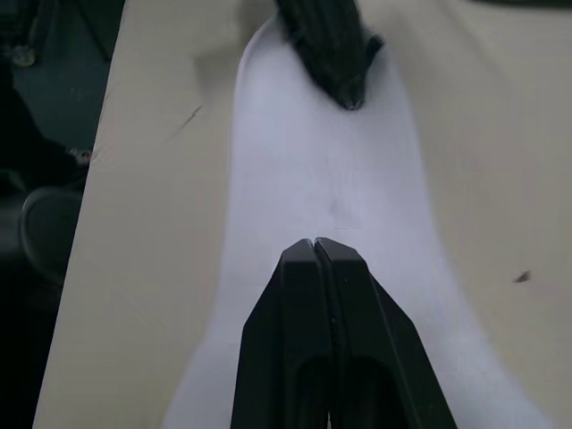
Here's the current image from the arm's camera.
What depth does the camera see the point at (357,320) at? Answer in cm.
~6.1 centimeters
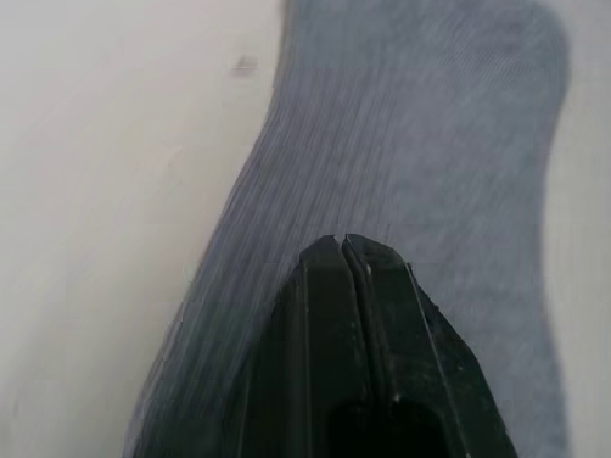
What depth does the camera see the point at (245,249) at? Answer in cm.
~9.6 centimeters
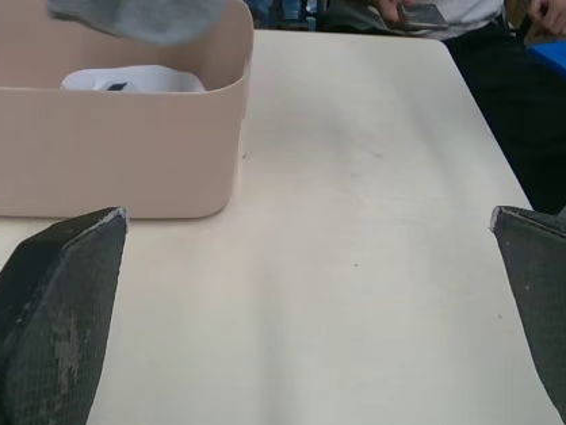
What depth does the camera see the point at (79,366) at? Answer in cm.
~7.4 centimeters
